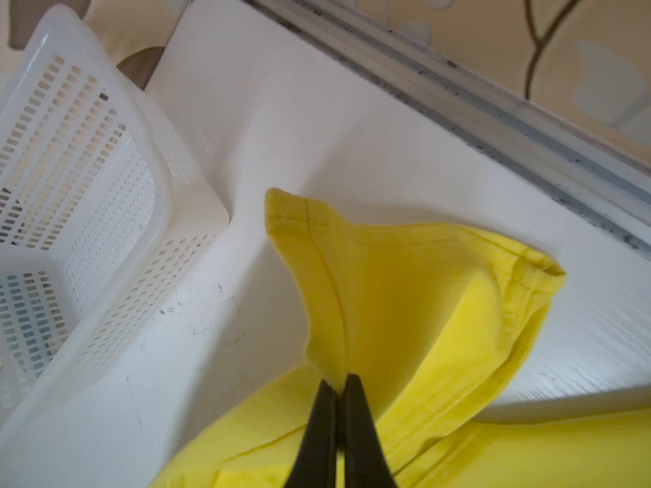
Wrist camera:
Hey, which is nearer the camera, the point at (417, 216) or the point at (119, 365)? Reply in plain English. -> The point at (417, 216) is closer to the camera.
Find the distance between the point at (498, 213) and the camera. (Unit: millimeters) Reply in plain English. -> It's 193 mm away.
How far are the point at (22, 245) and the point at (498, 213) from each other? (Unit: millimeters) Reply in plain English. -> They're about 552 mm apart.
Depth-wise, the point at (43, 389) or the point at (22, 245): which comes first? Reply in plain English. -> I'd say the point at (43, 389).
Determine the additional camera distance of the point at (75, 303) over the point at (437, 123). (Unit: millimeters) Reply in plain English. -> Around 168 mm deeper.
